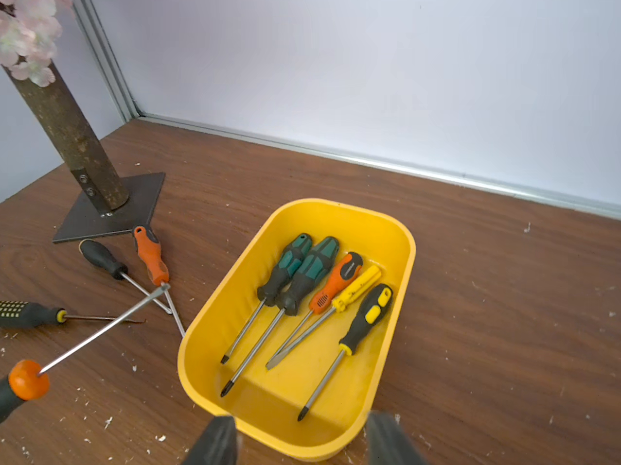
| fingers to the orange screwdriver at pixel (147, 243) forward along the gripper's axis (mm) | 338 |
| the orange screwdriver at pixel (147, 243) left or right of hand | left |
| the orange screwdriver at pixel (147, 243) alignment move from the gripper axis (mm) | left: 200, down: 105 |
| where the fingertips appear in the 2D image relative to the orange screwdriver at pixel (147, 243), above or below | below |
